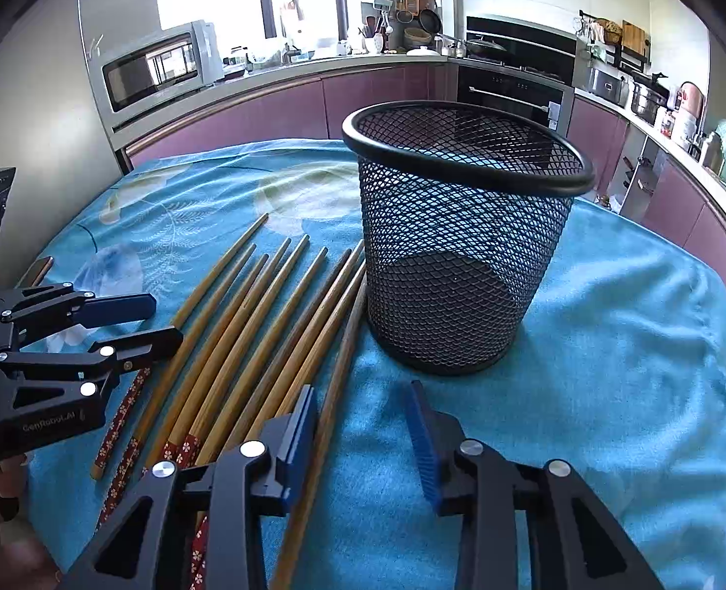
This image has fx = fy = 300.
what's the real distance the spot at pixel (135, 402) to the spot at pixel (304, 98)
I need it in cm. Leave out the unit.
105.2
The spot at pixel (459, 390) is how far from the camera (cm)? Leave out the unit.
12.5
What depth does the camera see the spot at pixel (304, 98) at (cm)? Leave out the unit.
86.8
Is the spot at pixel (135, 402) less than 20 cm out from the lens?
Yep
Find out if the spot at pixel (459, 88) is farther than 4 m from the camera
Nope
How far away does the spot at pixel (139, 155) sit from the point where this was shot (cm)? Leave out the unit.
49.9
